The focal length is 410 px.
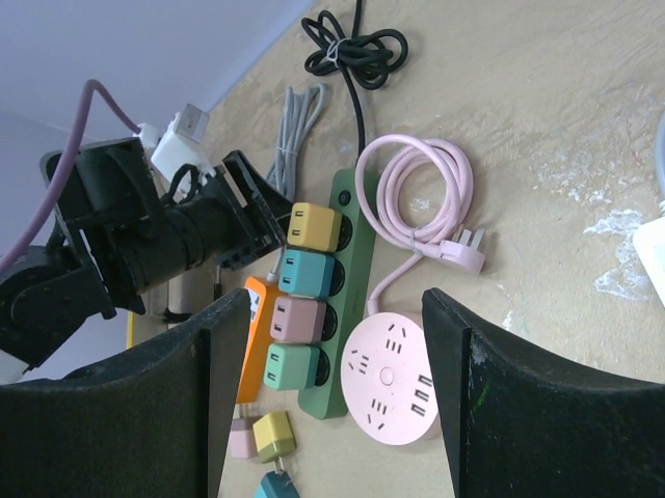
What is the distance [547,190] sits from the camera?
0.977ft

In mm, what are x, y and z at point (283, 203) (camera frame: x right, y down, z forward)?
(-58, -52, 418)

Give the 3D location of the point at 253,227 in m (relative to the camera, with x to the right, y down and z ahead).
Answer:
(-0.081, -0.025, 0.383)

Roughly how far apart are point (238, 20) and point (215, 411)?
0.647m

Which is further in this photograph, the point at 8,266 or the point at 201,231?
the point at 201,231

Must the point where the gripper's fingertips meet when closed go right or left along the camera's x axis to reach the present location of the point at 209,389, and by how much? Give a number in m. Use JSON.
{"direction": "left", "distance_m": 0.032}

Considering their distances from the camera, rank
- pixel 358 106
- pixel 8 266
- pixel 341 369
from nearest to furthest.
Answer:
pixel 8 266, pixel 341 369, pixel 358 106

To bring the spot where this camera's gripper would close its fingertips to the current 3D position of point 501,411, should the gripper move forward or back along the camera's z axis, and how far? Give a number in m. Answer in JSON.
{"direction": "back", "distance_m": 0.071}

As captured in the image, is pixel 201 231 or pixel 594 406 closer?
pixel 594 406

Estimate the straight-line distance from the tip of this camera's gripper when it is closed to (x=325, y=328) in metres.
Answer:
0.257

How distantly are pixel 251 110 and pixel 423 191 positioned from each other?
1.211 ft

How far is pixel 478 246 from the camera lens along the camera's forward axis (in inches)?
12.47

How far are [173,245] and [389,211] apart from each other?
0.628ft

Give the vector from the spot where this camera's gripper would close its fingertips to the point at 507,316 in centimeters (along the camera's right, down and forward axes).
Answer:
(12.8, 3.1, 15.7)

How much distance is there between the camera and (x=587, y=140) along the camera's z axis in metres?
0.282

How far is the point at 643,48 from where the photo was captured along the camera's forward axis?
266 millimetres

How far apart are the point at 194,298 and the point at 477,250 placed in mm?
510

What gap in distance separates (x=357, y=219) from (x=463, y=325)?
0.293m

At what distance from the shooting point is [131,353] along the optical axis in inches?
3.49

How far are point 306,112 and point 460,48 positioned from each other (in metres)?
0.199

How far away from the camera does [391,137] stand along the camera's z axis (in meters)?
0.319

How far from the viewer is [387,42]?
0.430 m

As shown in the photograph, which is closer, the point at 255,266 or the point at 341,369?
the point at 341,369

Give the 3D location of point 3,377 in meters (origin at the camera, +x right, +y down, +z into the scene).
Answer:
(-0.220, 0.080, 0.263)

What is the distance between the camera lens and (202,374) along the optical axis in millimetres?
97

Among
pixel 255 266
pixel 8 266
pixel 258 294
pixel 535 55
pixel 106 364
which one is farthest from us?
pixel 255 266

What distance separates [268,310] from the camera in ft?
1.603
